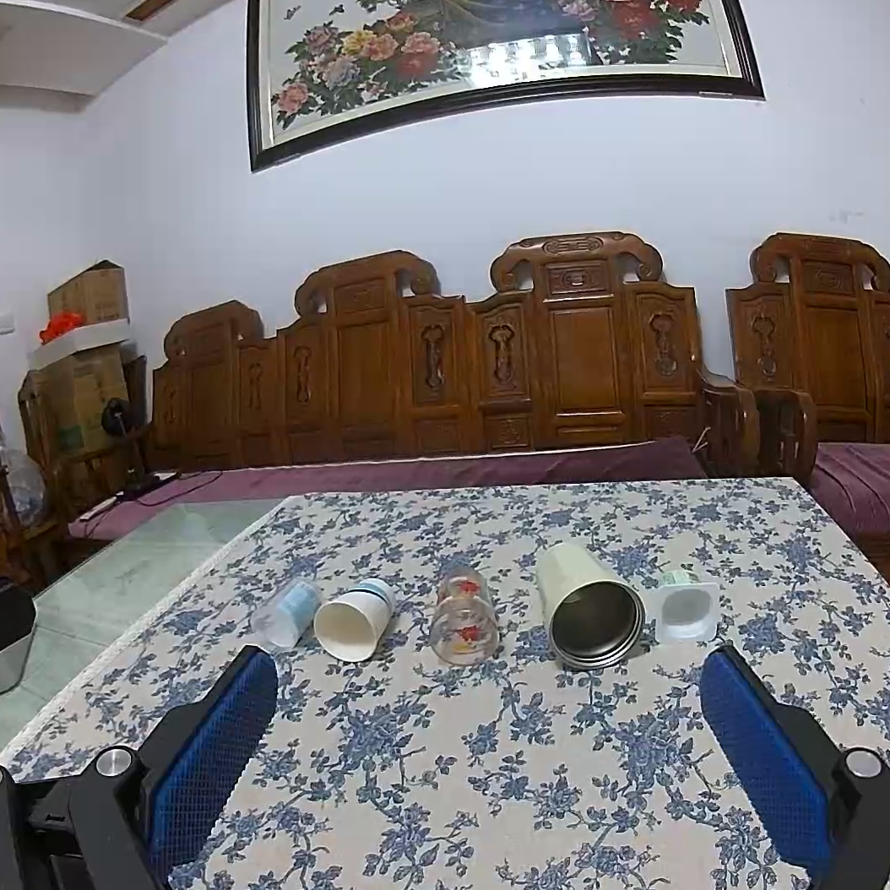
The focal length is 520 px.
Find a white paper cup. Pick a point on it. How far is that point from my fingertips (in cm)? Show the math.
Where the fingertips would meet: at (492, 650), depth ≈ 12.9 cm
White paper cup: at (348, 626), depth ≈ 50.4 cm
Forward = object depth - fingertip depth = 50.4 - 12.9 = 37.5 cm
Right of the fingertips ≈ -14.3 cm
Down from the fingertips ≈ 8.3 cm
Total distance = √(forward² + right² + down²) = √(37.5² + (-14.3)² + 8.3²) = 41.0 cm
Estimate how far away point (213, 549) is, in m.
0.83
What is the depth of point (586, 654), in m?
0.46
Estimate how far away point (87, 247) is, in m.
1.78
